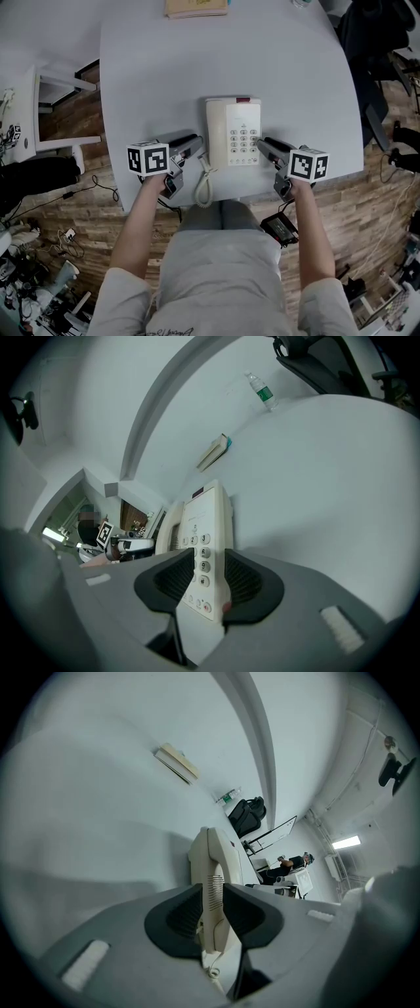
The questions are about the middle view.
Operator: Pixel (177,454) and the keypad at (200,553): which of them is farther from the lens? Format: JSON
Robot: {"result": "pixel (177,454)"}
Operator: What's the depth to pixel (302,517) (millimetres)? Roughly is fine. Format: JSON
Robot: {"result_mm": 97}
Operator: How far away from the viewer does pixel (221,492) sit (millimetres)? Roughly is fine. Format: JSON
Robot: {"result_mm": 149}
Operator: Checking: how far is pixel (238,531) from my camera right now (millimetres)? Roughly is fine. Format: JSON
Robot: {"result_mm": 168}
